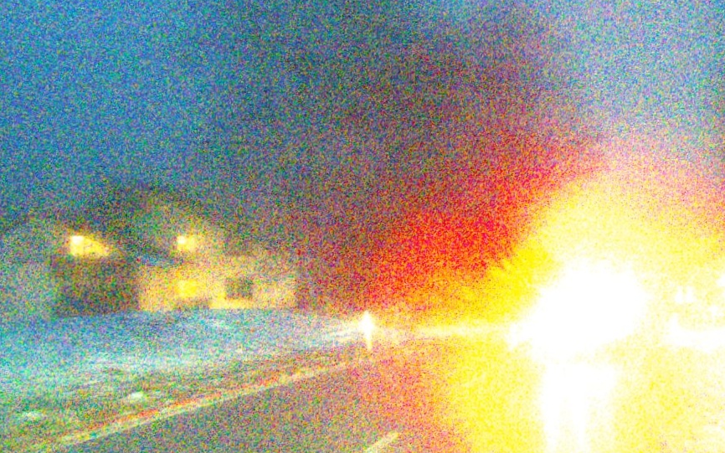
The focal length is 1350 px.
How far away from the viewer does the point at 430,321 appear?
54871 millimetres

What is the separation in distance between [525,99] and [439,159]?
10443mm

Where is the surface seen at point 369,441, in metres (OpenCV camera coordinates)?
(0.08, 2.15, 14.18)

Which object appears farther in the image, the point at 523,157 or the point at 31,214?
the point at 31,214

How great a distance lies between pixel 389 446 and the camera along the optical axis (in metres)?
14.1

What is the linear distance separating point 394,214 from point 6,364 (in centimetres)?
3377

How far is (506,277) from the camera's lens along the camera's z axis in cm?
6593

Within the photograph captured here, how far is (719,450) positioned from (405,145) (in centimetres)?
3888

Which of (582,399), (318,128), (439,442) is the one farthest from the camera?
(318,128)

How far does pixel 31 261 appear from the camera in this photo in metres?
82.9

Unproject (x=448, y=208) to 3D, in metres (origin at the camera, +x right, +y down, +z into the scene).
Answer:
(3.36, -0.67, 52.93)

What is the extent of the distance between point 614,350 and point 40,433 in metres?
21.2

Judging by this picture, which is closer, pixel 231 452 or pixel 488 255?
pixel 231 452

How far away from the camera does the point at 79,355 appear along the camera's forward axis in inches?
909

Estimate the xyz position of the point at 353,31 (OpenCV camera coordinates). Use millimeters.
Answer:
(-299, -7202, 53464)

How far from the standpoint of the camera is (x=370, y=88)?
54.1 m

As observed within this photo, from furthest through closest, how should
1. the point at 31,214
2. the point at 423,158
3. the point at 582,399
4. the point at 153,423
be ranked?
the point at 31,214 → the point at 423,158 → the point at 582,399 → the point at 153,423

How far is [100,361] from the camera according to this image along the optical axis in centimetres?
2315

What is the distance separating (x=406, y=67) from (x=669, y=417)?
123 feet

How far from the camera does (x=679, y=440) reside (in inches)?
567

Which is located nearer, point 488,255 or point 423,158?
point 423,158

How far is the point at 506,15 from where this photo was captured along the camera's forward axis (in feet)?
210

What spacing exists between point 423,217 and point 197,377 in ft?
103
